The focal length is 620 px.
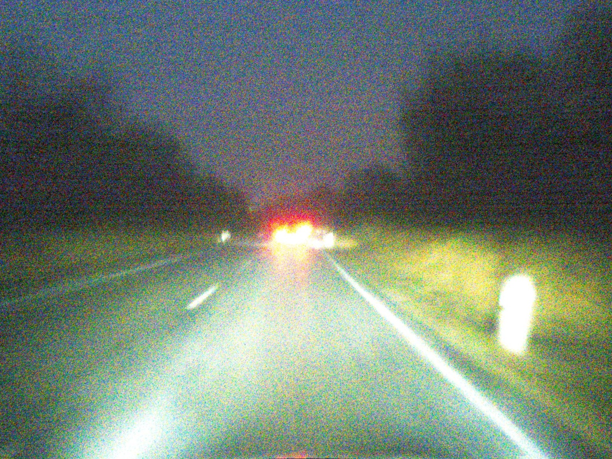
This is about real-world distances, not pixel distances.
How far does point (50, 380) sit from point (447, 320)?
695 cm

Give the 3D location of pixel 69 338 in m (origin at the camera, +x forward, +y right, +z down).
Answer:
(8.40, -3.21, 1.41)

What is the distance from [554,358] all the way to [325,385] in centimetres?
314

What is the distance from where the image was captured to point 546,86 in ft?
59.2

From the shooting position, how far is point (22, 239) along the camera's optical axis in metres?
24.7

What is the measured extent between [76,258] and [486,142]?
1751cm

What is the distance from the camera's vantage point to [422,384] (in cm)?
614

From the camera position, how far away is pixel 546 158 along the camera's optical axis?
17.9 m

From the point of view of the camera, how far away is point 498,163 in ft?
70.5

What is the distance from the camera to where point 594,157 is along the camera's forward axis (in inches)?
514

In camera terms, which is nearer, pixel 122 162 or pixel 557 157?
pixel 557 157

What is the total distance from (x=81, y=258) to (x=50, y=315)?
56.3 feet

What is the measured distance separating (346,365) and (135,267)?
1720 cm

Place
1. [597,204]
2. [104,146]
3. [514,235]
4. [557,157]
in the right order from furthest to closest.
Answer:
[104,146] > [514,235] > [557,157] > [597,204]

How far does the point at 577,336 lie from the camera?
10916 millimetres

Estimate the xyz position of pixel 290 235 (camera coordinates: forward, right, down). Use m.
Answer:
(40.25, -1.04, 0.34)

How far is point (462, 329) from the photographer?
30.7 ft

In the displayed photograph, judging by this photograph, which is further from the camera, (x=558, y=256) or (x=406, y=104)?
(x=406, y=104)

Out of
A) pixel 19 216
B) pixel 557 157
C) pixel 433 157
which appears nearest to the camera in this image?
pixel 557 157

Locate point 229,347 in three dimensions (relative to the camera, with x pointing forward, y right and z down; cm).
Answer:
(779, -97, 141)

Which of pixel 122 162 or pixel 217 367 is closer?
pixel 217 367

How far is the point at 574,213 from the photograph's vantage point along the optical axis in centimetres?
1643

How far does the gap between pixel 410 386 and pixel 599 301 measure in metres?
6.57
